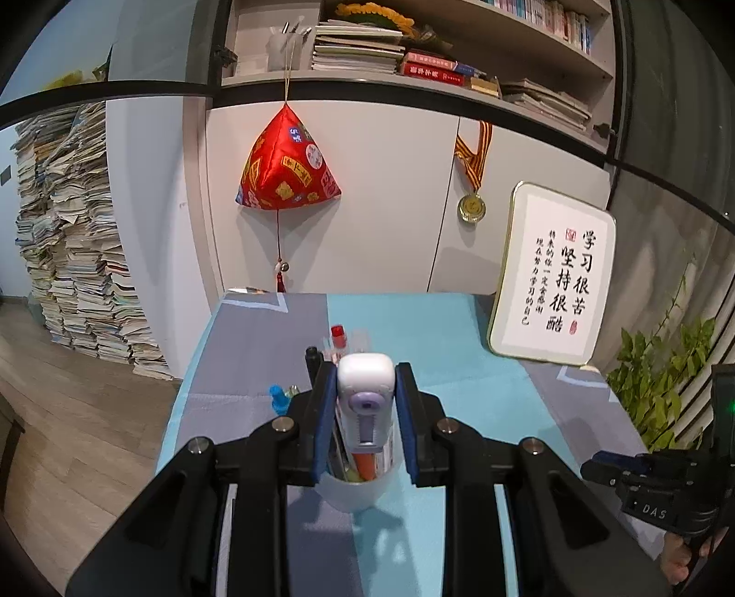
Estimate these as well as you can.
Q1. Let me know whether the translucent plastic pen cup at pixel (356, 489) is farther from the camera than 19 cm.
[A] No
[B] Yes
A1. [A]

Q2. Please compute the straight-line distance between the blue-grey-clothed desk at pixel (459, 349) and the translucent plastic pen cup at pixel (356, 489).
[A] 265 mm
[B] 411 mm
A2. [A]

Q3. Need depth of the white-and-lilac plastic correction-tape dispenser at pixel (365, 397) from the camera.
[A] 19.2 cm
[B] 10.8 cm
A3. [B]

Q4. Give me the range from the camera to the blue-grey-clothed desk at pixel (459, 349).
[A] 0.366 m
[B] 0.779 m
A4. [A]

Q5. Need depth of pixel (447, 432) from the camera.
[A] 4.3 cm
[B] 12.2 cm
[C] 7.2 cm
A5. [C]

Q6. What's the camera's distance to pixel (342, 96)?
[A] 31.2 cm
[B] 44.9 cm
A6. [B]

